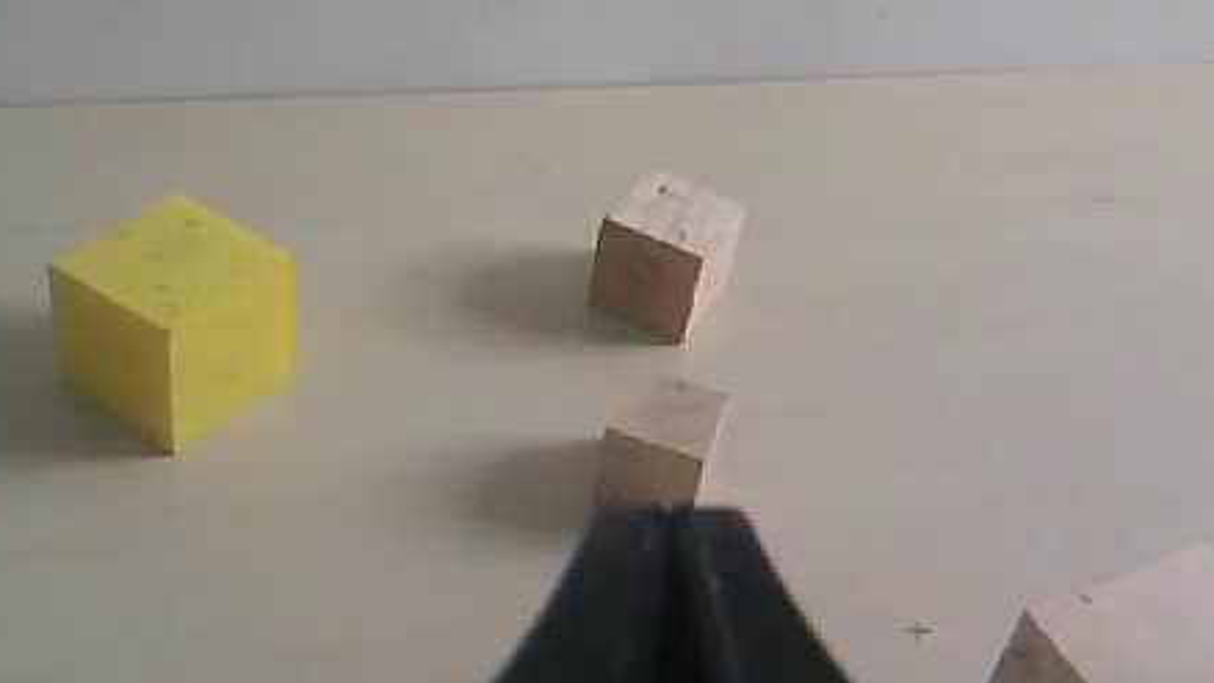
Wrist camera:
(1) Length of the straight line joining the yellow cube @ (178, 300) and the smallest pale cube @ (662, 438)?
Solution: It's about 17.7 centimeters.
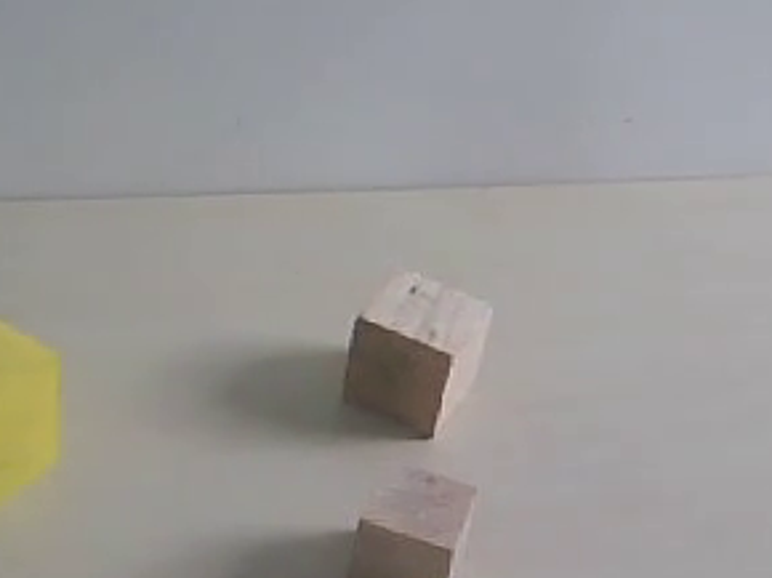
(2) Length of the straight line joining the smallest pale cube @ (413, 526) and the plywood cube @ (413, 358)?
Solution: It's about 10.7 centimeters.
